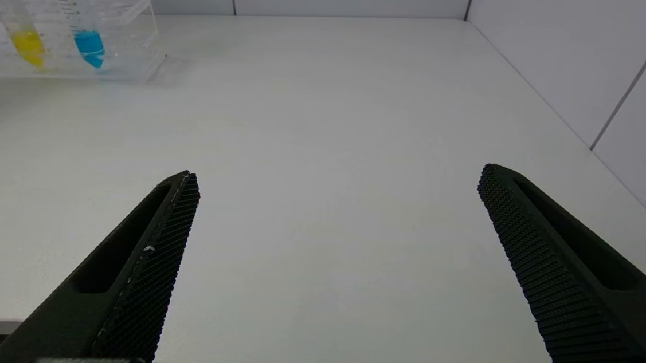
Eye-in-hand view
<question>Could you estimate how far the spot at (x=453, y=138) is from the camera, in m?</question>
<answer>About 0.422 m.</answer>
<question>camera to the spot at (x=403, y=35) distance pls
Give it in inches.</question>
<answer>About 26.2 in.</answer>
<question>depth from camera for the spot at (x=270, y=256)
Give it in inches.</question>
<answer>About 11.4 in.</answer>
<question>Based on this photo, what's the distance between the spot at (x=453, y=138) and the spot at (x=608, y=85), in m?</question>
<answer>About 0.157 m.</answer>
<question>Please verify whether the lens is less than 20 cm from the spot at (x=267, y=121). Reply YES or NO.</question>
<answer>NO.</answer>
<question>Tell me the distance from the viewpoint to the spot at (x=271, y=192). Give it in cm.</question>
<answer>About 34.5 cm.</answer>
